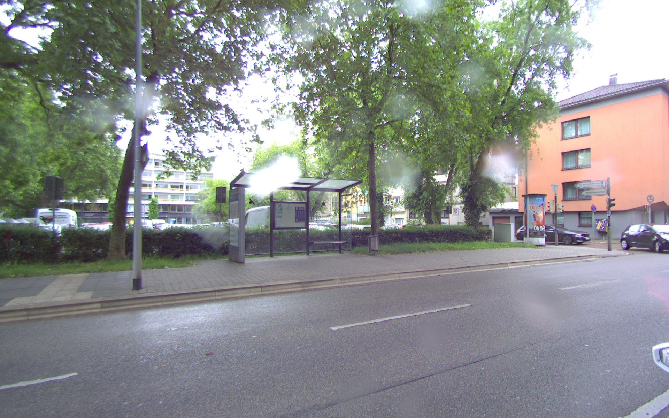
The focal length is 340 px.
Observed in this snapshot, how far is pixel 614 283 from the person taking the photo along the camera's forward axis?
26.8ft

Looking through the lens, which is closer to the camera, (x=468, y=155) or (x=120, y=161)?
(x=120, y=161)

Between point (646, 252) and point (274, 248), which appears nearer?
point (274, 248)

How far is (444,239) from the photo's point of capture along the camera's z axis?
20135mm

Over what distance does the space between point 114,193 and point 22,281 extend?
13.8 feet

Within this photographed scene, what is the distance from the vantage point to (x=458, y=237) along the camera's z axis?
2059cm

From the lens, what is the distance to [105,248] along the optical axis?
11506 millimetres

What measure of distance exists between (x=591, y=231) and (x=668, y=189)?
22.7 ft

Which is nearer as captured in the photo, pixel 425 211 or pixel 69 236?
pixel 69 236

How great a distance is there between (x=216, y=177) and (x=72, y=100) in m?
70.1

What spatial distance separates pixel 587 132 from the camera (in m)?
30.7

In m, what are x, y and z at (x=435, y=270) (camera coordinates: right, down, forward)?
(3.00, 1.73, 10.48)

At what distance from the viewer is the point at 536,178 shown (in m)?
34.4

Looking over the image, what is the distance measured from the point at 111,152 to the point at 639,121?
199 feet

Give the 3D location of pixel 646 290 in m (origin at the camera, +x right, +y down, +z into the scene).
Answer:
(6.51, 1.59, 7.21)

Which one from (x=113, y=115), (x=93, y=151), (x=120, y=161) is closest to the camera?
(x=120, y=161)

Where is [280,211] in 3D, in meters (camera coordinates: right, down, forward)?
(-2.16, 0.01, 13.10)

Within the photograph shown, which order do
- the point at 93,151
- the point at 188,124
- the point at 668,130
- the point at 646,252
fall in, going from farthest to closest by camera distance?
the point at 93,151
the point at 668,130
the point at 646,252
the point at 188,124

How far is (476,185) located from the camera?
20.7 m

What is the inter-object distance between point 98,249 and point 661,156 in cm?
3749

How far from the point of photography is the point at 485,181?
22628 millimetres

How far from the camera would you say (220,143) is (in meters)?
11.8

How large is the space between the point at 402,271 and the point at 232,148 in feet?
27.5
